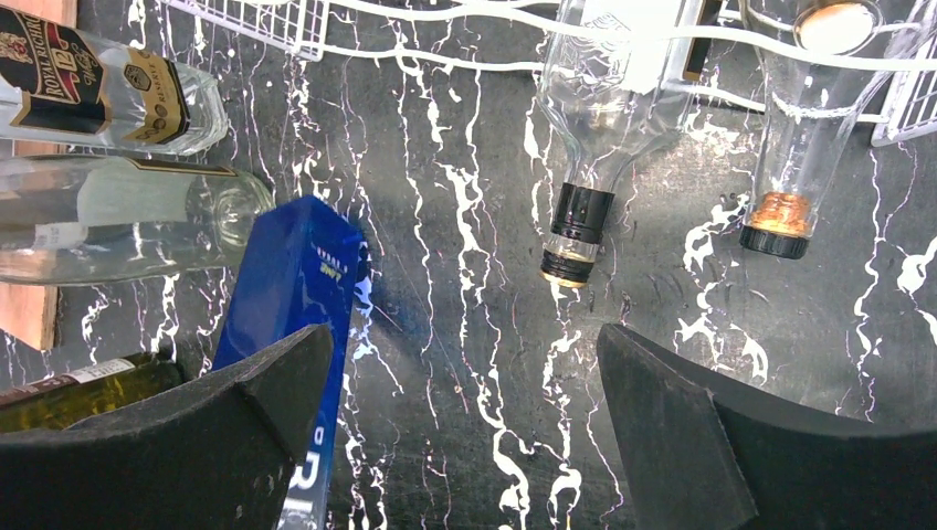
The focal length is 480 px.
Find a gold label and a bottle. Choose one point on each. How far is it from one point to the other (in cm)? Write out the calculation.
Gold label: pixel (150, 76), depth ≈ 35.1 cm
Bottle: pixel (108, 218), depth ≈ 28.9 cm
Difference across the image ≈ 11.3 cm
Depth difference = 35.1 - 28.9 = 6.2 cm
Distance = √(difference across the image² + depth difference²) = √(11.3² + 6.2²) = 12.9 cm
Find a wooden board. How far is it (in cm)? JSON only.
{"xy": [28, 300], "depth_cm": 52.9}
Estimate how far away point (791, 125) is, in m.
0.216
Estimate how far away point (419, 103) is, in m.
0.345
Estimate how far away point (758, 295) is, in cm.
28.3
